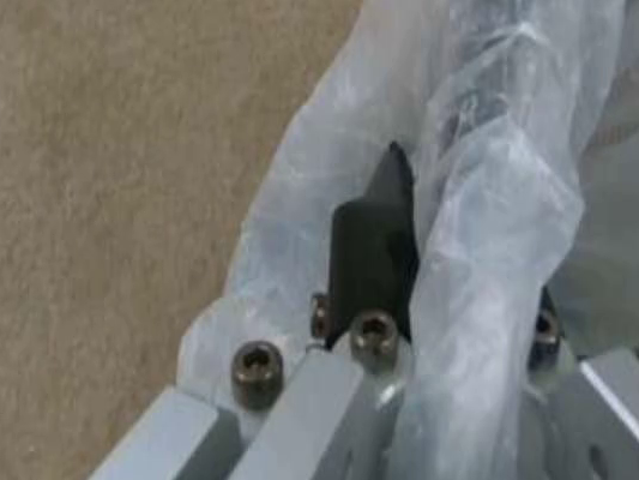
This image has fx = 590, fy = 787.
- How far is the spot at column 199, row 107 from me, looking through this camera?
(a) 16.9 cm (b) 27.1 cm (c) 43.3 cm
- (c) 43.3 cm
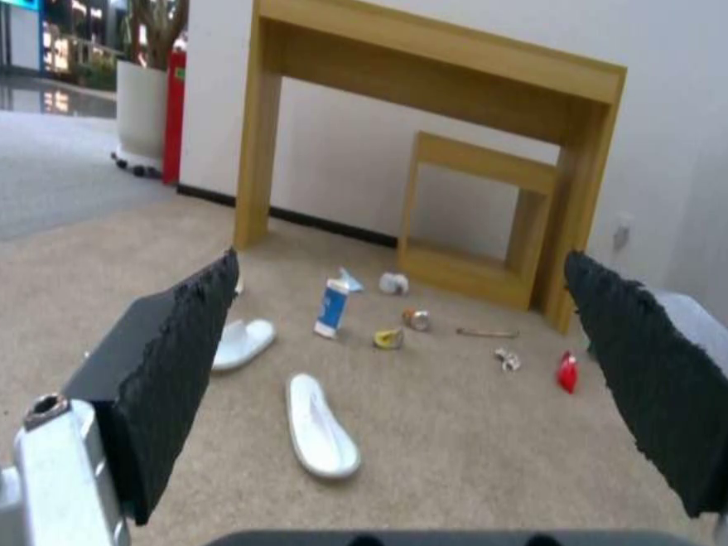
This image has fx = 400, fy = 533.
- How far is the spot at column 261, row 294 from me, looking through this camera?
(a) 252.9 cm (b) 127.9 cm (c) 64.7 cm
- (b) 127.9 cm
